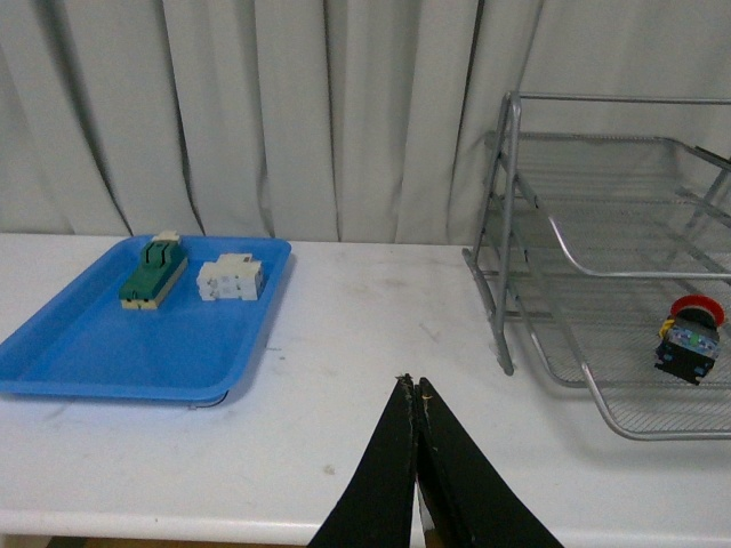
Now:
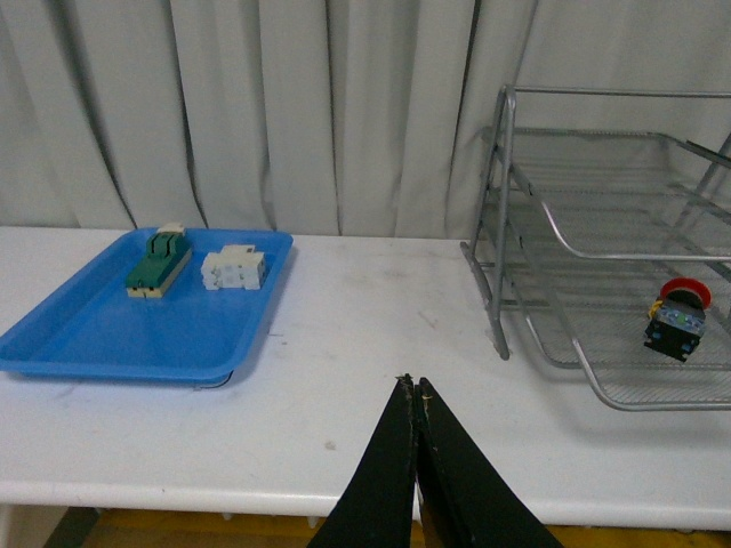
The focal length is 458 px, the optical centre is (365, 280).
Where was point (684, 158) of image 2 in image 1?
[693, 164]
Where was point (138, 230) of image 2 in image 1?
[134, 237]
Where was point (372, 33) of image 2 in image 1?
[372, 36]
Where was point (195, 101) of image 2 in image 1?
[190, 106]
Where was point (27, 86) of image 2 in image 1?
[17, 91]
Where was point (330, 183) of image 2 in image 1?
[329, 189]
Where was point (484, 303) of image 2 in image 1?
[487, 314]
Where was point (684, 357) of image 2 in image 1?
[697, 380]
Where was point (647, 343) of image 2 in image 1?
[657, 364]
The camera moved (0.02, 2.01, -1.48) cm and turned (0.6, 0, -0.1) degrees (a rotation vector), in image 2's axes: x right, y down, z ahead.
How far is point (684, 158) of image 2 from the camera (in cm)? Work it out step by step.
Match in image 1: (693, 164)
Lens distortion: small
With the camera's turn undone = (693, 164) rotated by (-0.6, 0, 0.1) degrees = (692, 170)
Shift in y = 170 - 158 = 12 px
Pixels from centre = 170 - 280 = -110 px
Depth = (focal length * move down - pixels from centre * move ahead) / shift = (458 * 2.01 - (-110) * (-1.48)) / 12 = (920.58 - 162.8) / 12 = 757.78 / 12 = 63.1 cm
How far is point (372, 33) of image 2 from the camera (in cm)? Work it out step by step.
Match in image 1: (372, 36)
Lens distortion: small
With the camera's turn undone = (372, 36) rotated by (-0.6, 0, 0.1) degrees = (372, 42)
Shift in y = 42 - 33 = 9 px, too small to triangulate
Estimated depth: about 57.3 cm
